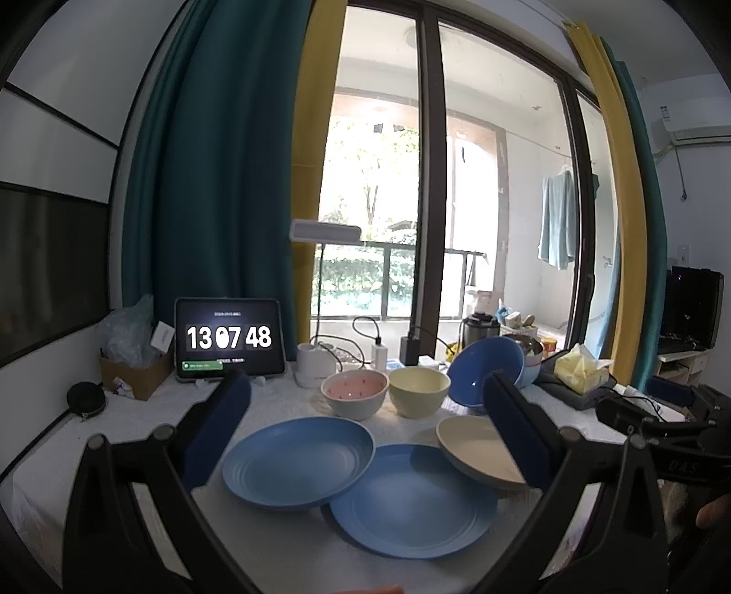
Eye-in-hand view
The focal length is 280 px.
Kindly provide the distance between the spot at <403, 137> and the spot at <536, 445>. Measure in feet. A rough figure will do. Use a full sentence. Taking depth into account, the spot at <403, 137> and the spot at <536, 445> are 8 feet apart.
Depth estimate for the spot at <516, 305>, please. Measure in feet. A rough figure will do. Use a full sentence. In this image, the depth of the spot at <516, 305> is roughly 8 feet.
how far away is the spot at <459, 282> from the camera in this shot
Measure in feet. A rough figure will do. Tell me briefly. The camera depth at the spot at <459, 282> is 8 feet.
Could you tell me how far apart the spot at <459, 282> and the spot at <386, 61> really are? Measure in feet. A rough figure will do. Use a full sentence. Between the spot at <459, 282> and the spot at <386, 61>, the distance is 7 feet.
